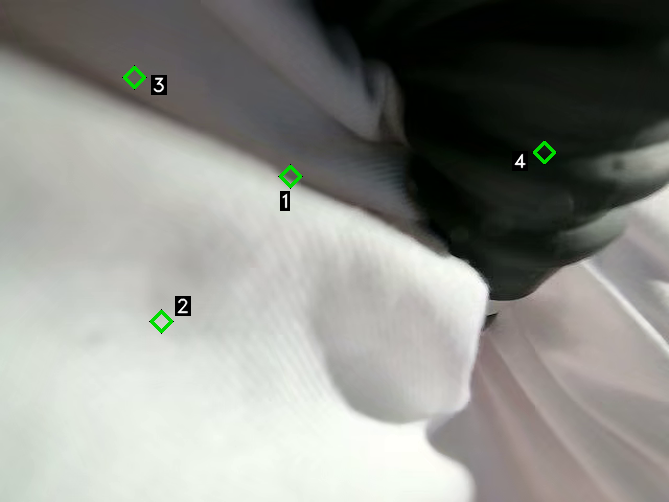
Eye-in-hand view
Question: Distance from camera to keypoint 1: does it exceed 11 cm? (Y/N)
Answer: N

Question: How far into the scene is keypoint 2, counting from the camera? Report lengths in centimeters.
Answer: 7.2 cm

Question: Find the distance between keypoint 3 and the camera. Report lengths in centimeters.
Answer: 5.5 cm

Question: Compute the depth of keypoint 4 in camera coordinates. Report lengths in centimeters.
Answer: 5.2 cm

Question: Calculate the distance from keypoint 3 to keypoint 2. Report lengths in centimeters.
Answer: 4.7 cm

